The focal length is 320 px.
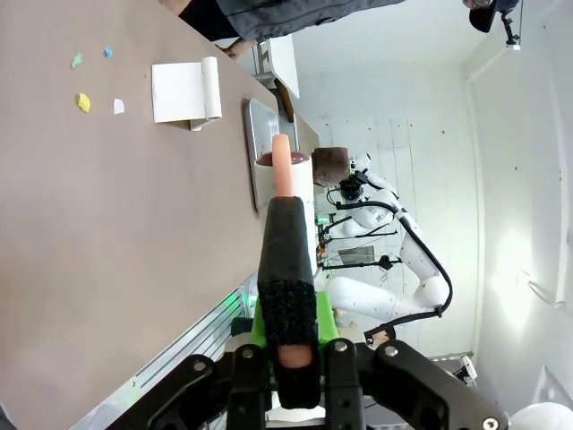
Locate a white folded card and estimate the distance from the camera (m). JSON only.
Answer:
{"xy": [183, 90], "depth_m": 0.480}

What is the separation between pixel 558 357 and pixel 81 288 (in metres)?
3.028

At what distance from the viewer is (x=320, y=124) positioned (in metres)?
4.109

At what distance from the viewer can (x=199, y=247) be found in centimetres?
59.6

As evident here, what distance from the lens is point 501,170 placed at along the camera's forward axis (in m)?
2.887

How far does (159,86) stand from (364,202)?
86.8 centimetres

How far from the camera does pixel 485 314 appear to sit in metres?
3.670

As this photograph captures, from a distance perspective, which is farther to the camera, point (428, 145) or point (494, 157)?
point (428, 145)

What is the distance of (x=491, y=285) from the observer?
3493 mm

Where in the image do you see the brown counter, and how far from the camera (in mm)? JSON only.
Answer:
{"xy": [107, 225], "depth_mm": 366}

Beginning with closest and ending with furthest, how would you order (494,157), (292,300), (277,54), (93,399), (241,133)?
(292,300)
(93,399)
(241,133)
(277,54)
(494,157)

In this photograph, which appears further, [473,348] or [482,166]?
[473,348]

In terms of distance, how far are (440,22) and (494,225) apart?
2310mm

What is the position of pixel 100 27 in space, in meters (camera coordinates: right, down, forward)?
(-0.264, -0.281, 0.325)

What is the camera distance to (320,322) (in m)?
0.122

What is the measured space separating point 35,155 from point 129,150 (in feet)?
0.545

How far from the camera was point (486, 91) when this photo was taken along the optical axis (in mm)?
2850

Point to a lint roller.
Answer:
[287, 197]

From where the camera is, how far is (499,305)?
3.221m

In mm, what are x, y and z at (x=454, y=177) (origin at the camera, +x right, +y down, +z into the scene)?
(2043, -682, 3712)
